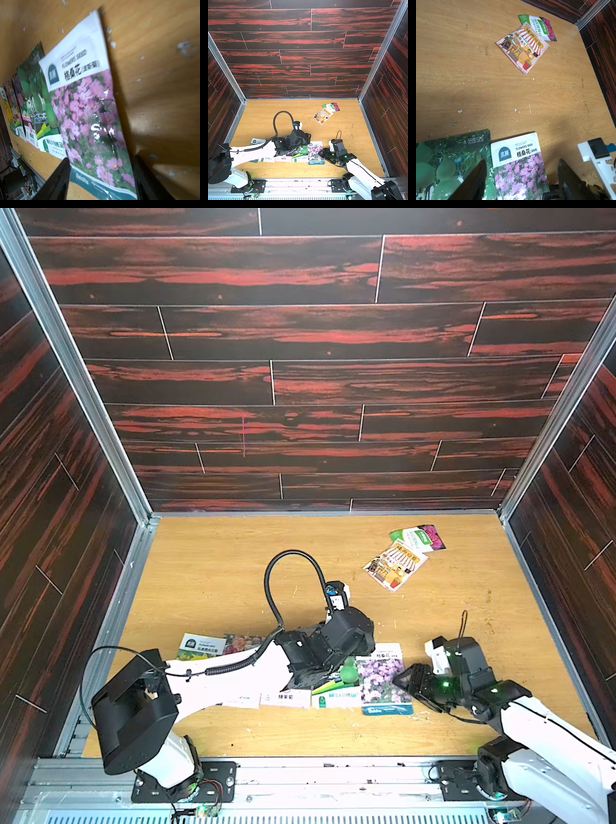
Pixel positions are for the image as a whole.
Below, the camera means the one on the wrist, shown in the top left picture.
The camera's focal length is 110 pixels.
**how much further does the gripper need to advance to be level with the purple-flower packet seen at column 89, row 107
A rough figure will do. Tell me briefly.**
Still 0.03 meters.

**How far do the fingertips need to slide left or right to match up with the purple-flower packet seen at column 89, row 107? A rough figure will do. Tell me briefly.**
That's 0.01 meters left.

